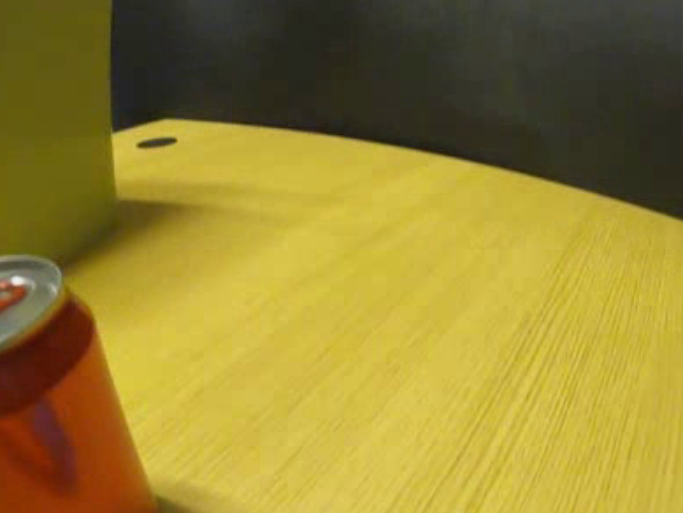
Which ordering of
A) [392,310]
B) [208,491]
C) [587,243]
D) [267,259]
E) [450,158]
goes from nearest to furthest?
[208,491] → [392,310] → [267,259] → [587,243] → [450,158]

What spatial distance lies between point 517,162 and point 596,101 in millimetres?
129

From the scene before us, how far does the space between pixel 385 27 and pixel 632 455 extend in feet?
1.981

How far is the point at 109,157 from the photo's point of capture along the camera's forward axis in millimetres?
427

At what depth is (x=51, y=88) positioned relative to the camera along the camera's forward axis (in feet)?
1.107

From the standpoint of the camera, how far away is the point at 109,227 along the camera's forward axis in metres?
0.442

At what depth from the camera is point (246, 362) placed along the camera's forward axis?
0.281m

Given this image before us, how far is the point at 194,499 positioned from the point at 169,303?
16.8 cm

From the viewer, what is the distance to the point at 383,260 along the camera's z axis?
15.58 inches

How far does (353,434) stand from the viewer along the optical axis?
233 millimetres

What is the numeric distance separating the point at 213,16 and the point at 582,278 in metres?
0.593

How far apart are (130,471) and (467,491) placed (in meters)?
0.132

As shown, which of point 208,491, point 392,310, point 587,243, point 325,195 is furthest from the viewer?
point 325,195

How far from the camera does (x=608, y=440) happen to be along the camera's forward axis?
230 millimetres

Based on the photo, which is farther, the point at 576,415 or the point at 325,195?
the point at 325,195

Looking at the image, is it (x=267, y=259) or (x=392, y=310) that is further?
(x=267, y=259)

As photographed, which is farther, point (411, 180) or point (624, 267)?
point (411, 180)

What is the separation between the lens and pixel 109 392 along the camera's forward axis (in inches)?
5.97

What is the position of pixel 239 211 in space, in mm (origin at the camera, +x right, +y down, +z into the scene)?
(-87, -46, 478)

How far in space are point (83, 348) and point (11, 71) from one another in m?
0.273

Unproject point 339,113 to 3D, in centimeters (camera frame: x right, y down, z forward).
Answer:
(-0.4, -21.5, 71.4)

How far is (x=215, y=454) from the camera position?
0.221 meters

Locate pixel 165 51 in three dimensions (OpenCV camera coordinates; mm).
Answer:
(-239, -335, 707)
